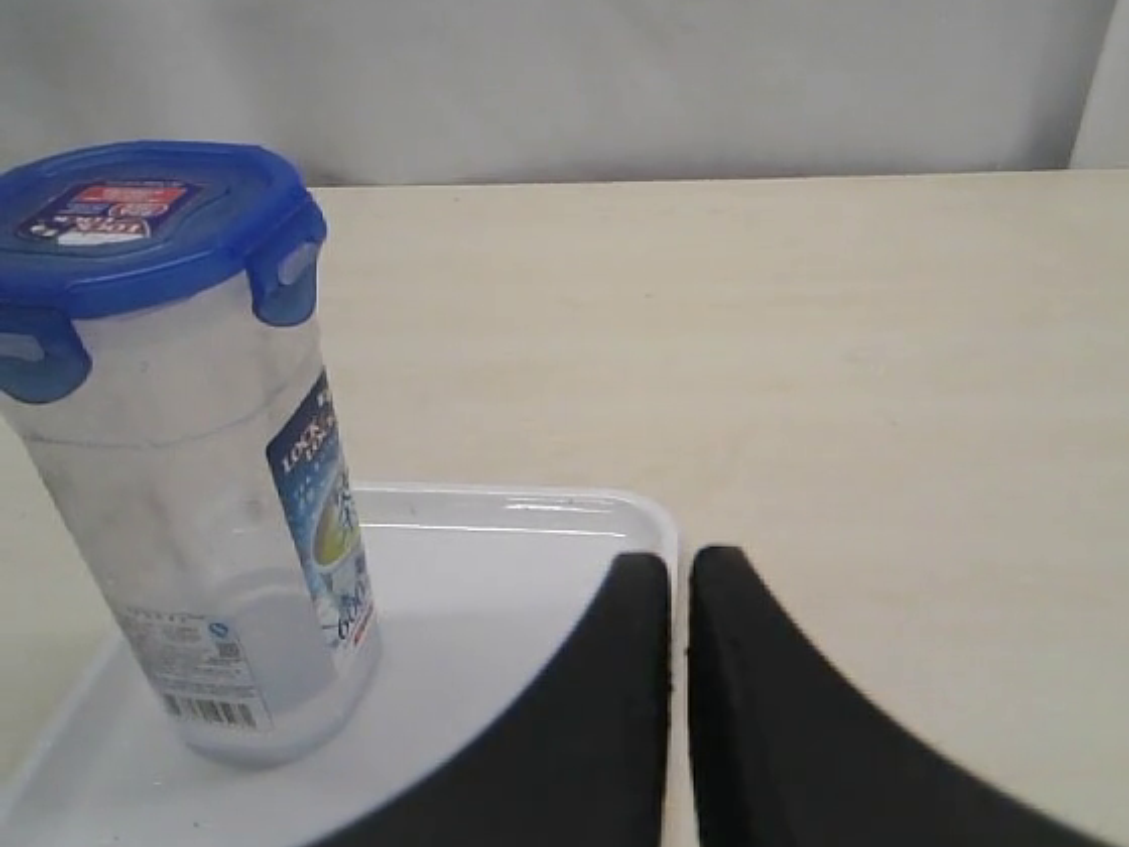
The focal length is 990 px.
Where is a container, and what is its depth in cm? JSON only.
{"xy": [224, 531], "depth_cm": 24.1}
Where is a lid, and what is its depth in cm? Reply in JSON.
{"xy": [148, 222], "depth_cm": 21.1}
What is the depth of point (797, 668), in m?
0.09
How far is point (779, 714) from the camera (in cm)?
7.8
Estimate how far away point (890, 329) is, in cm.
53.0
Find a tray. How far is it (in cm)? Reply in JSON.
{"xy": [484, 612], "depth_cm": 36.4}
